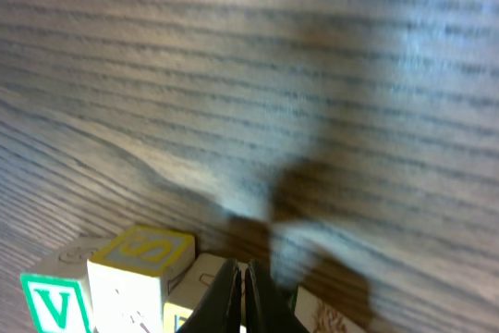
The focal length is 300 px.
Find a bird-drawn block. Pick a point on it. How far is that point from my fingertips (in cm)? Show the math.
Where the fingertips would meet: at (240, 275), depth ≈ 9.5 cm
Bird-drawn block: at (138, 267), depth ≈ 10.2 cm
Forward = object depth - fingertip depth = 10.2 - 9.5 = 0.7 cm
Right of the fingertips ≈ -3.5 cm
Down from the fingertips ≈ 0.0 cm
Distance = √(forward² + right² + down²) = √(0.7² + (-3.5)² + 0.0²) = 3.6 cm
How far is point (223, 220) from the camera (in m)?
0.118
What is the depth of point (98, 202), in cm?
13.3
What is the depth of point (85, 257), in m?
0.123
